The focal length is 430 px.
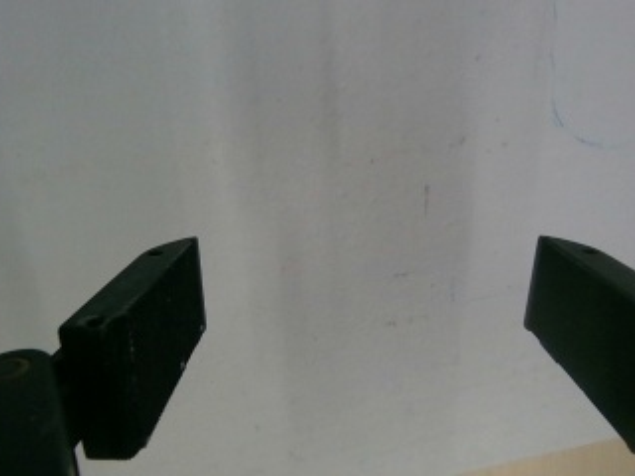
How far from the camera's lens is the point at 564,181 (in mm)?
211

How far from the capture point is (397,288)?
217 millimetres

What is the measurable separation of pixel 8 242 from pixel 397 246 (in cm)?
17.3

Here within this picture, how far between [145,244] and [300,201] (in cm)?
7.2

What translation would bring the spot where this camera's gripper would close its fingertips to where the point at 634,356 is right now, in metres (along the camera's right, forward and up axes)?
(0.042, -0.042, -0.011)

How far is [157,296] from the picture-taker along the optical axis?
3.12 inches

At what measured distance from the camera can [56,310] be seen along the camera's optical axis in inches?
7.74

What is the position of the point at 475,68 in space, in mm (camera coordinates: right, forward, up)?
(70, 188, 75)

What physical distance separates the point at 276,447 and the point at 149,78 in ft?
0.641

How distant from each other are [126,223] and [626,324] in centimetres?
18.0

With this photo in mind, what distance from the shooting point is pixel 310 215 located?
0.199 metres

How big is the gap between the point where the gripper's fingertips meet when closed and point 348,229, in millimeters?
92

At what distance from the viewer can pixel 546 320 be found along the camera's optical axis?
94mm

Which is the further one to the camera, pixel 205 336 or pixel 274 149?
pixel 205 336

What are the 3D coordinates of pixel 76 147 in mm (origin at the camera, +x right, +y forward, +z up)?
(-98, 176, 37)

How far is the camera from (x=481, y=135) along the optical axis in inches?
7.80

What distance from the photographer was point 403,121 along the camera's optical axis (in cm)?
19.1

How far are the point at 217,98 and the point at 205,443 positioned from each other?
0.176 m

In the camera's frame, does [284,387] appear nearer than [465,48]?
No

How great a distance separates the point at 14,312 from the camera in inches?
7.65

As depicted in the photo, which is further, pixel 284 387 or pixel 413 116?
pixel 284 387

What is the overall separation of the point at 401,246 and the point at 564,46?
0.116 meters

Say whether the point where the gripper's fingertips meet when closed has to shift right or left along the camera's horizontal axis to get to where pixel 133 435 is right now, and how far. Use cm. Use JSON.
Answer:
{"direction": "left", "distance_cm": 4.1}

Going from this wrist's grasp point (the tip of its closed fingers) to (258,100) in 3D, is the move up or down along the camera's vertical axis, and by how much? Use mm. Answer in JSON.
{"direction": "up", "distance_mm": 66}

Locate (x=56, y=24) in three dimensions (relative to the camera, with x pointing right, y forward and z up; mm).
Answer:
(-97, 162, 80)
